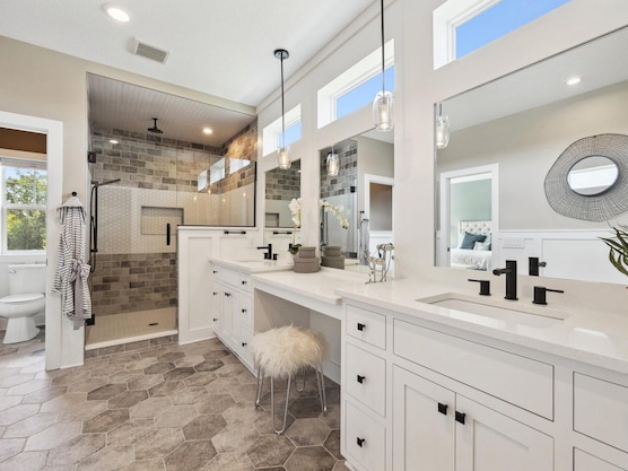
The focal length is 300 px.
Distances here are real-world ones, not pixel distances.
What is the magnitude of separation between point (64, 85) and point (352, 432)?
374cm

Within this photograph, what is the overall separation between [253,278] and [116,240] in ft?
10.4

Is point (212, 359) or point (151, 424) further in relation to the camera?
point (212, 359)

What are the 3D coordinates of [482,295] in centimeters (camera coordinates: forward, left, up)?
(143, -83, -29)

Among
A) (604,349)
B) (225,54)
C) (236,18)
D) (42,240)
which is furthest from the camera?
(42,240)

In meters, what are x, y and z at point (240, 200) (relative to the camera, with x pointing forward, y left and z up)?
(4.34, 1.02, 0.49)

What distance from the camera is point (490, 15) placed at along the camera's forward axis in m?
1.54

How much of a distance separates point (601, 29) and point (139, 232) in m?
5.28

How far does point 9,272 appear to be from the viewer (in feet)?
12.3

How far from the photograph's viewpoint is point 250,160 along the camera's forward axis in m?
4.10

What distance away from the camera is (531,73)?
1.34 metres

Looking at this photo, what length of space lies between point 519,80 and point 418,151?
0.60m

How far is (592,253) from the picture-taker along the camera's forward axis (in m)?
1.16

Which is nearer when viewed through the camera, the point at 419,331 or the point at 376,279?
the point at 419,331

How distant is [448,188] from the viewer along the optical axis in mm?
1686

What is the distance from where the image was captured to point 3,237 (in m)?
4.02

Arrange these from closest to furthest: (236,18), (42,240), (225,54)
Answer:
(236,18) < (225,54) < (42,240)

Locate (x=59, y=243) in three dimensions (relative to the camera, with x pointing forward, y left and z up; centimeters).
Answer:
(291, 230, -7)

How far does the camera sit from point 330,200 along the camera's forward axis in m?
2.64

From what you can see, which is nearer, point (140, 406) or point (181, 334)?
point (140, 406)

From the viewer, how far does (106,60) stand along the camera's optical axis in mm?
3055

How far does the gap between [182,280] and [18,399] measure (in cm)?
149

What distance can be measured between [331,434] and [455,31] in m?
2.52
